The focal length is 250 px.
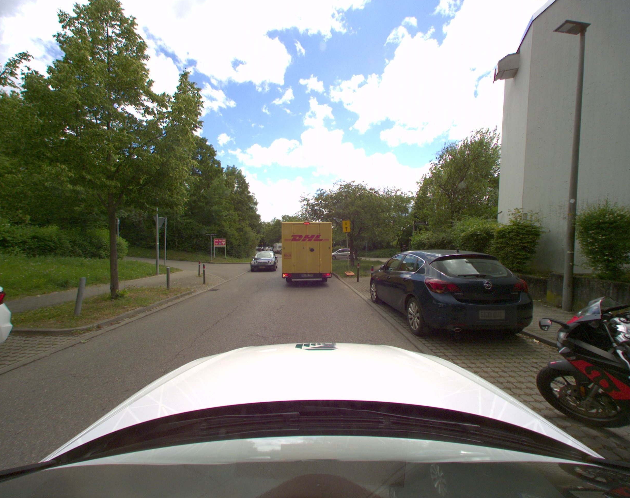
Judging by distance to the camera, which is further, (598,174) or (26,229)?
(26,229)

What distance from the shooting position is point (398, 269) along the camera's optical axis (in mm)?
5429

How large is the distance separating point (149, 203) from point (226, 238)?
21230 millimetres

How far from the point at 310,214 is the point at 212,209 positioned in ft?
38.3

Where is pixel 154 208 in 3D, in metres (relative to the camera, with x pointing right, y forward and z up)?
(-4.78, 7.40, 1.19)

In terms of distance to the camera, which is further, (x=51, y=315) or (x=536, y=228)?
(x=536, y=228)

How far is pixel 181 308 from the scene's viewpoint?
6.65 m

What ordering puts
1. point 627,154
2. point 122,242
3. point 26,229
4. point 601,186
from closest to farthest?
point 627,154, point 601,186, point 26,229, point 122,242

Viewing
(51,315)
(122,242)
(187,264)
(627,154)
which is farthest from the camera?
(187,264)

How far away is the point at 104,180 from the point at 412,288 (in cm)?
719

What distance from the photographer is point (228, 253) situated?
93.7 ft

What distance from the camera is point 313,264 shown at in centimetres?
1027

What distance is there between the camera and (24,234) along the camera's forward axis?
10.1 meters

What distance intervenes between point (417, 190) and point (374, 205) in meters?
5.71

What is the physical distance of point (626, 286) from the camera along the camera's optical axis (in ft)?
15.5

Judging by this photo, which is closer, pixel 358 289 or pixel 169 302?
pixel 169 302

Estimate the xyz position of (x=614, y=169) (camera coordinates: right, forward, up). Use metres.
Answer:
(7.14, 6.03, 1.87)

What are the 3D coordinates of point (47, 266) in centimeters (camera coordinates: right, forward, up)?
(-1000, 927, -65)

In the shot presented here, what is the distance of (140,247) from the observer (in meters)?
25.2

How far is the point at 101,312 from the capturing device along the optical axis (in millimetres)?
5468

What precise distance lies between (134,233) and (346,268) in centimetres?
2268

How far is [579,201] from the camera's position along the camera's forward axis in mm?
6729

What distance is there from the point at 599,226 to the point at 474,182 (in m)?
10.6
